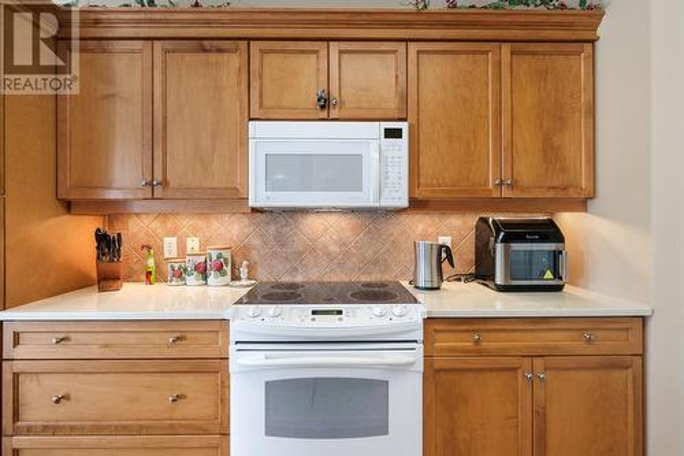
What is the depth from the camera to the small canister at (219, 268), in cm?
218.9
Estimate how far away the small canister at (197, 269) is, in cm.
220.3
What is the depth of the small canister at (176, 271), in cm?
221.5
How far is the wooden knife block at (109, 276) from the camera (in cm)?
203.3
